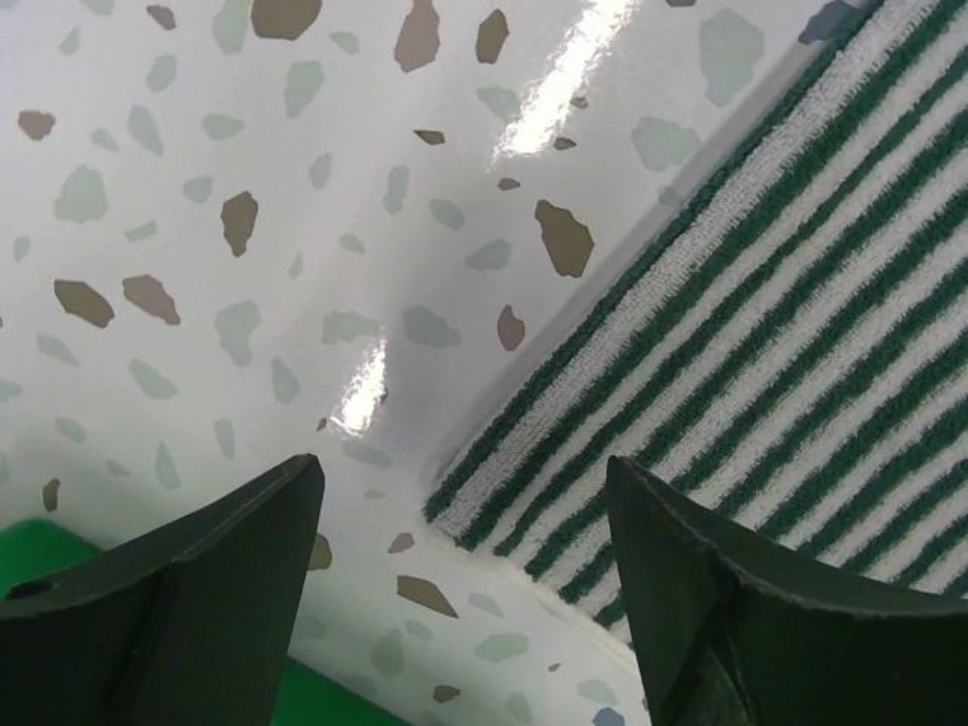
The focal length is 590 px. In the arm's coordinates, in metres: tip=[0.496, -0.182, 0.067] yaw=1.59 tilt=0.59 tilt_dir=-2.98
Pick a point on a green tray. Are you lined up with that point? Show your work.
Green tray: at (38, 548)
Going straight down, the gripper lands at: (481, 404)
Gap right in the picture ≈ -0.152 m
Gap up in the picture ≈ -0.051 m
Picture right, in the arm's axes = (cos(yaw), sin(yaw)) = (cos(1.59), sin(1.59)) = (-0.019, 1.000)
Picture up, in the arm's axes = (-sin(yaw), cos(yaw)) = (-1.000, -0.019)
Move = gap right × picture right + gap up × picture up = -0.152 × (-0.019, 1.000) + (-0.051) × (-1.000, -0.019) = (0.054, -0.151) m
Target = tip + move = (0.496, -0.182) + (0.054, -0.151) = (0.550, -0.333) m
Distance to move = √(0.054² + (-0.151)²) = 0.160 m
Lined up (within 0.02 m)? 0.160 ≥ 0.02, so no
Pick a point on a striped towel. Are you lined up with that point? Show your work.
Striped towel: at (775, 359)
Going straight down, the gripper lands at: (481, 404)
Gap right in the picture ≈ 0.093 m
Gap up in the picture ≈ 0.017 m
Picture right, in the arm's axes = (cos(yaw), sin(yaw)) = (cos(1.59), sin(1.59)) = (-0.019, 1.000)
Picture up, in the arm's axes = (-sin(yaw), cos(yaw)) = (-1.000, -0.019)
Move = gap right × picture right + gap up × picture up = 0.093 × (-0.019, 1.000) + 0.017 × (-1.000, -0.019) = (-0.019, 0.093) m
Target = tip + move = (0.496, -0.182) + (-0.019, 0.093) = (0.477, -0.089) m
Distance to move = √((-0.019)² + 0.093²) = 0.095 m
Lined up (within 0.02 m)? 0.095 ≥ 0.02, so no
